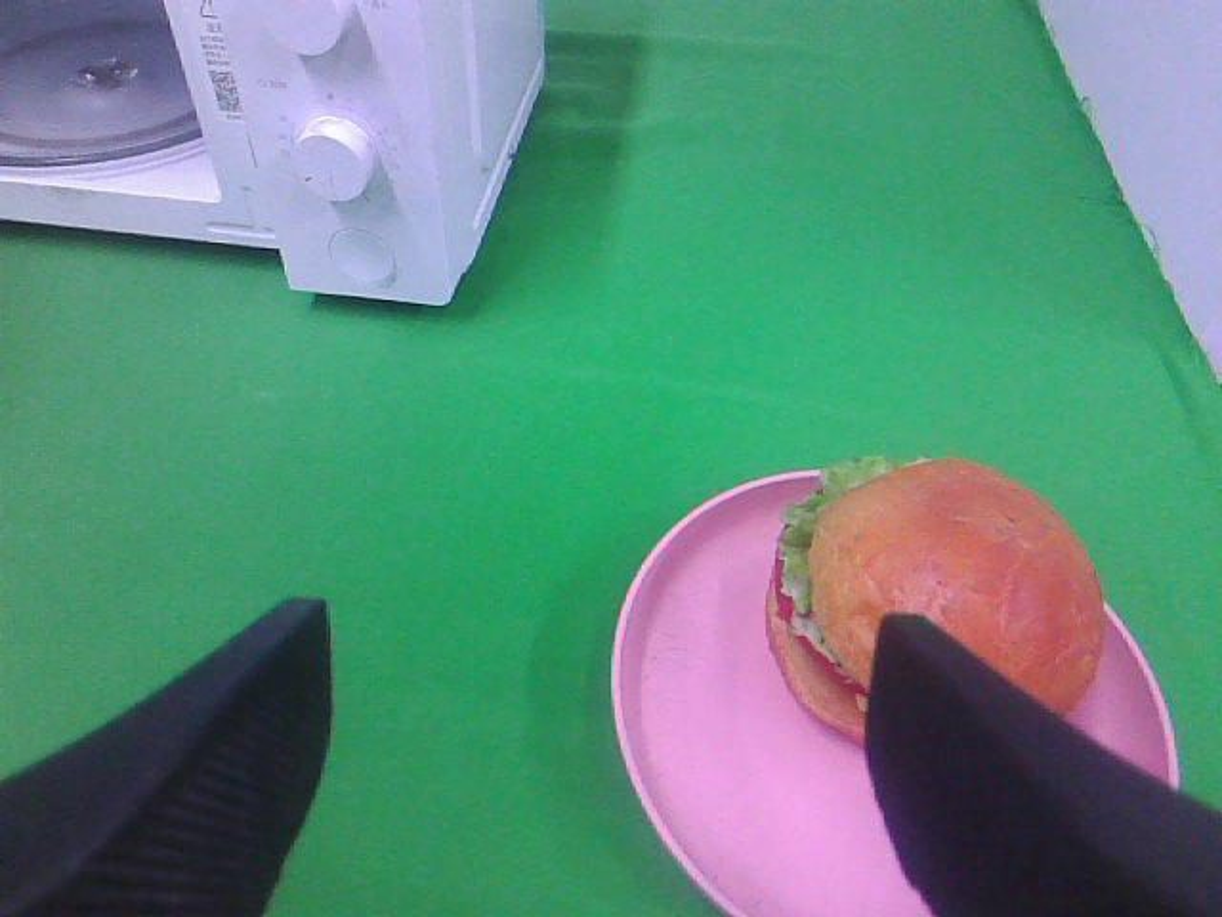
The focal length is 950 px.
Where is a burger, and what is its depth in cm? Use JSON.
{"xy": [938, 589], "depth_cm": 30.6}
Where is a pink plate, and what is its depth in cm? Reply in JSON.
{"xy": [707, 719], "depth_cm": 36.7}
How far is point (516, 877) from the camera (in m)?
0.336
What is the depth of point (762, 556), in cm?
41.5
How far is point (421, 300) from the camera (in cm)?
53.7
